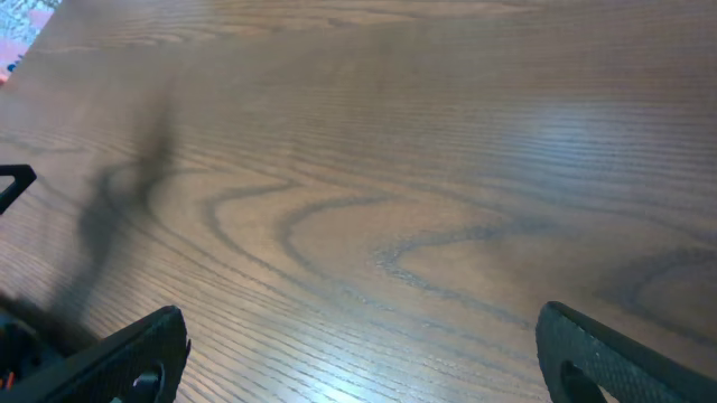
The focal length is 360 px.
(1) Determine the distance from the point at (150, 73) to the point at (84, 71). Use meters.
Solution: 0.190 m
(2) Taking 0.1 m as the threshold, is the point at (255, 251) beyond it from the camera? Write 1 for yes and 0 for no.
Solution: 1
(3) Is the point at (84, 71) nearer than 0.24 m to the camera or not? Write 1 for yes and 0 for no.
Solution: 0
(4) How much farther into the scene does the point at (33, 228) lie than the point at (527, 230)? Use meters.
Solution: 0.236 m
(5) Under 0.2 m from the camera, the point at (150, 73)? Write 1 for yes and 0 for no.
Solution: 0
